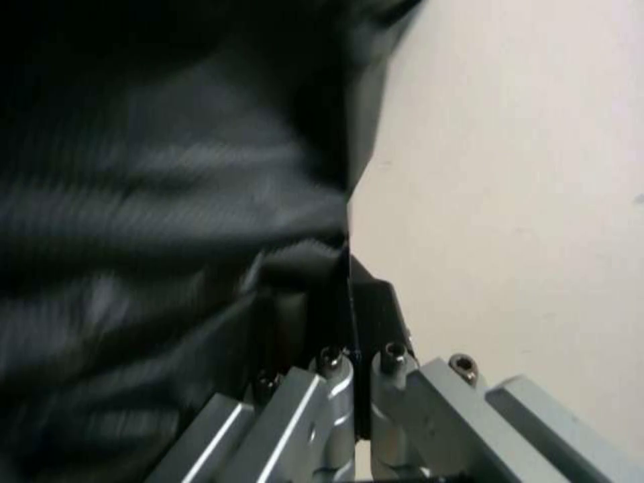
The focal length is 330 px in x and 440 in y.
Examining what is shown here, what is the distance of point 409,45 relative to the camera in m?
0.336

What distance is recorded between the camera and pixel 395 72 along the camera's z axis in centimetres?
34.4
